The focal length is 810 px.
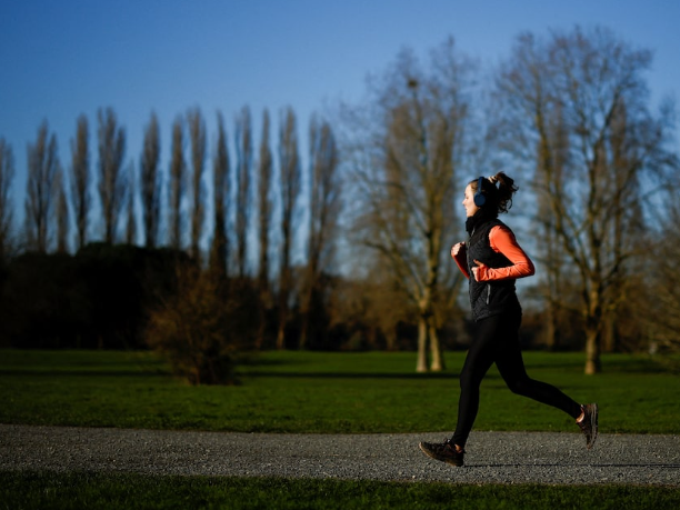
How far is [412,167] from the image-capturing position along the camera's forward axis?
3609 cm

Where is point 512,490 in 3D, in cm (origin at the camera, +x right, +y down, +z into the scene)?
(122, 166, 574)

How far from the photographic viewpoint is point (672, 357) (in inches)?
837

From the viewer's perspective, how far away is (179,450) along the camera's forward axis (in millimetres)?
7997

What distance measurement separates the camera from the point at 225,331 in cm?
2098

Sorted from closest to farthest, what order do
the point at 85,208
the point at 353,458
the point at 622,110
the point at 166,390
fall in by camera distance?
the point at 353,458 → the point at 166,390 → the point at 622,110 → the point at 85,208

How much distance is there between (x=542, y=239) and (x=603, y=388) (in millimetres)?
12280

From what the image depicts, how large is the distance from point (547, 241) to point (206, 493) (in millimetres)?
31465

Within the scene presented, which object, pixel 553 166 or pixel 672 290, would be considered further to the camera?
pixel 553 166

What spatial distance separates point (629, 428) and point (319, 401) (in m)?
6.74

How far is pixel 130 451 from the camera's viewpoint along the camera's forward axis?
25.7ft

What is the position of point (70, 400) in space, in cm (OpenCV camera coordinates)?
(-493, 266, 1482)

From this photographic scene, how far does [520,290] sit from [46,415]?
1170 inches

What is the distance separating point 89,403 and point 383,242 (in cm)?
2269

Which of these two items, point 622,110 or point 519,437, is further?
point 622,110

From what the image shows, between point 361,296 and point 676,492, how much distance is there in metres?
34.1

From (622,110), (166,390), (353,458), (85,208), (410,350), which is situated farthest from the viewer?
(410,350)

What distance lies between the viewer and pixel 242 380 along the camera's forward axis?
23809 mm

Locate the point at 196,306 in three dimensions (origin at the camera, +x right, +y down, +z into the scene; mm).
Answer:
(-3682, 1308, 20756)

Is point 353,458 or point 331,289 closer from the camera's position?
point 353,458

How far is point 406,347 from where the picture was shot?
66.9m

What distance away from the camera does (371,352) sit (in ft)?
200

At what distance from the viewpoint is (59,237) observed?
183ft
